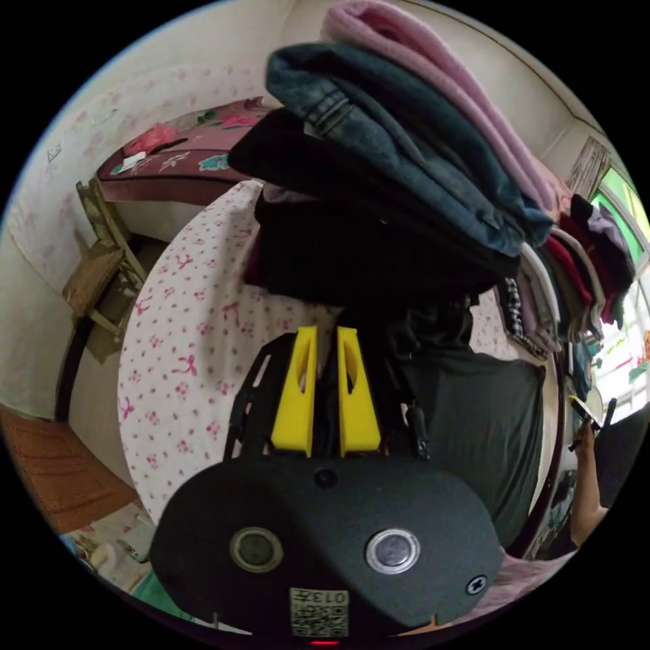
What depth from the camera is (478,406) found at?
0.966 feet

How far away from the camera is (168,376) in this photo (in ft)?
0.637

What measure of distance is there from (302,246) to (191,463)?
0.959 feet

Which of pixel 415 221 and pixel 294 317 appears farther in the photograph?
pixel 294 317

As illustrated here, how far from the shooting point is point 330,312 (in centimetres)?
28.6

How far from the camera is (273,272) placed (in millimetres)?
228

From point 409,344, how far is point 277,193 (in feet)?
0.764

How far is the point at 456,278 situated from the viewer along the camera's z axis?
0.233m

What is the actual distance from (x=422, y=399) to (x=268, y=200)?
328 millimetres

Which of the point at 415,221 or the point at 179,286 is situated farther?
the point at 179,286

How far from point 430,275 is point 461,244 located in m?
0.061

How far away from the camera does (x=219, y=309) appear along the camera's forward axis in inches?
9.61

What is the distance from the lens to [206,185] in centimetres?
54.3

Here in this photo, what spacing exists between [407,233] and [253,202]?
0.338 metres

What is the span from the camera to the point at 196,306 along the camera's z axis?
23.6cm

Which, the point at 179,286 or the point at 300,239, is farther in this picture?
the point at 179,286

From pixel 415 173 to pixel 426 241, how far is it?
0.266 feet

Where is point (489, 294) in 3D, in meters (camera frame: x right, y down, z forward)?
(0.502, -0.110, 0.456)

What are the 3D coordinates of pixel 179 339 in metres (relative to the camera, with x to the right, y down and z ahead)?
(-0.202, 0.013, 0.214)

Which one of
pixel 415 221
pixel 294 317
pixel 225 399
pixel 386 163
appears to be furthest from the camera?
pixel 294 317

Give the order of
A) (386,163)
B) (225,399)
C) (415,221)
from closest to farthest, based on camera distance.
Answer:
1. (386,163)
2. (415,221)
3. (225,399)

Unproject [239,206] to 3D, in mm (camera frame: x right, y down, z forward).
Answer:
(-182, -255, 323)

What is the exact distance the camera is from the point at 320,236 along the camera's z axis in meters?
0.182
